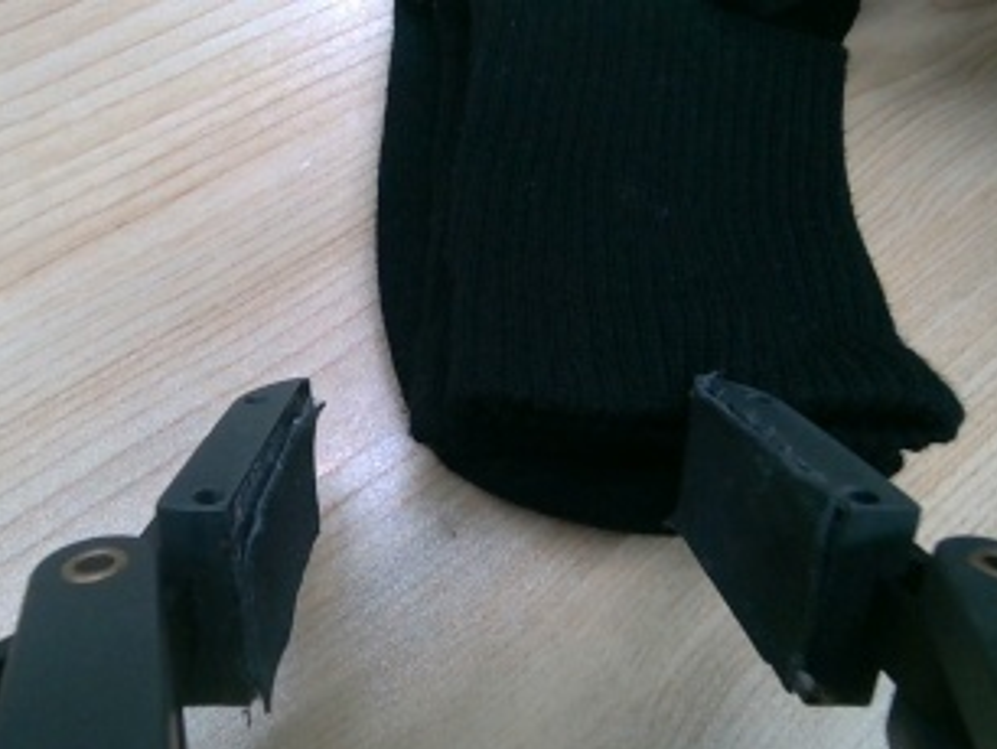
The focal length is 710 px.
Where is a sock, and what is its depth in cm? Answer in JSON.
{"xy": [623, 249], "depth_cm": 11.9}
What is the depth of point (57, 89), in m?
0.153
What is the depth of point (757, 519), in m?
0.079
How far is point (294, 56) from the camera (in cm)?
16.0
